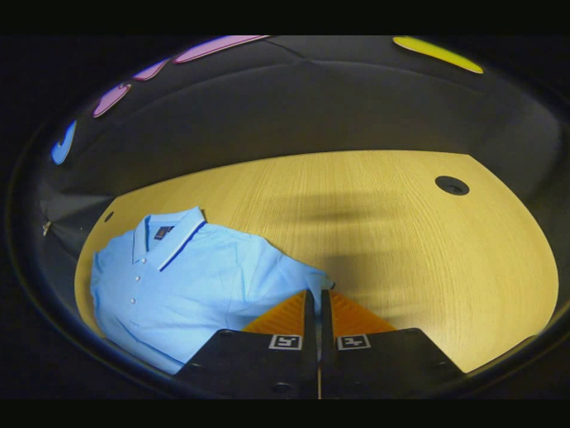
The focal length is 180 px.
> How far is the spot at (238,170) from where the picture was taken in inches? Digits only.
13.0
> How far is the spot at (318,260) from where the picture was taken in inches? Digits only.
6.3
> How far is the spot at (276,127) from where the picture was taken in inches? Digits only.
11.3
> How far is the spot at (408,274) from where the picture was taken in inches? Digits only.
4.9
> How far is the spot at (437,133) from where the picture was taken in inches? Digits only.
9.0
